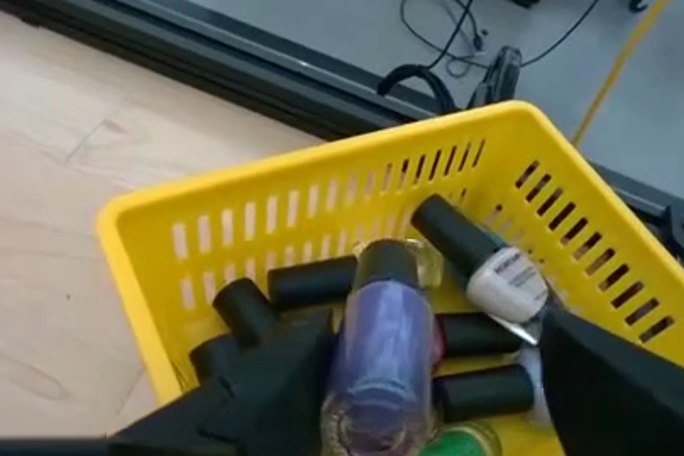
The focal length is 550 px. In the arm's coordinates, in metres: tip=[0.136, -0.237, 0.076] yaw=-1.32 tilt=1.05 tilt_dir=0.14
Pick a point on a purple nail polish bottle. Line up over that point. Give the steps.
Purple nail polish bottle: pixel (375, 412)
Spot straight below the gripper: (432, 328)
Error right in the picture ≈ -0.014 m
Error up in the picture ≈ -0.021 m
Picture right, in the arm's axes = (cos(yaw), sin(yaw)) = (cos(-1.32), sin(-1.32)) = (0.248, -0.969)
Picture up, in the arm's axes = (-sin(yaw), cos(yaw)) = (0.969, 0.248)
Move = error right × picture right + error up × picture up = -0.014 × (0.248, -0.969) + (-0.021) × (0.969, 0.248) = (-0.024, 0.008) m
Target = tip + move = (0.136, -0.237) + (-0.024, 0.008) = (0.112, -0.229) m
Distance to move = √((-0.024)² + 0.008²) = 0.025 m
Lined up before moving (within 0.02 m)? 0.025 ≥ 0.02, so no
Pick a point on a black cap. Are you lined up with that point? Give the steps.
Black cap: pixel (454, 234)
Spot straight below the gripper: (432, 328)
Error right in the picture ≈ 0.026 m
Error up in the picture ≈ 0.068 m
Picture right, in the arm's axes = (cos(yaw), sin(yaw)) = (cos(-1.32), sin(-1.32)) = (0.248, -0.969)
Picture up, in the arm's axes = (-sin(yaw), cos(yaw)) = (0.969, 0.248)
Move = error right × picture right + error up × picture up = 0.026 × (0.248, -0.969) + 0.068 × (0.969, 0.248) = (0.072, -0.008) m
Target = tip + move = (0.136, -0.237) + (0.072, -0.008) = (0.208, -0.245) m
Distance to move = √(0.072² + (-0.008)²) = 0.072 m
Lined up (within 0.02 m)? 0.072 ≥ 0.02, so no
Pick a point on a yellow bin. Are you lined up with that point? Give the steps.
Yellow bin: pixel (195, 233)
Spot straight below the gripper: (432, 328)
Error right in the picture ≈ -0.057 m
Error up in the picture ≈ 0.043 m
Picture right, in the arm's axes = (cos(yaw), sin(yaw)) = (cos(-1.32), sin(-1.32)) = (0.248, -0.969)
Picture up, in the arm's axes = (-sin(yaw), cos(yaw)) = (0.969, 0.248)
Move = error right × picture right + error up × picture up = -0.057 × (0.248, -0.969) + 0.043 × (0.969, 0.248) = (0.028, 0.066) m
Target = tip + move = (0.136, -0.237) + (0.028, 0.066) = (0.164, -0.171) m
Distance to move = √(0.028² + 0.066²) = 0.072 m
Lined up (within 0.02 m)? 0.072 ≥ 0.02, so no
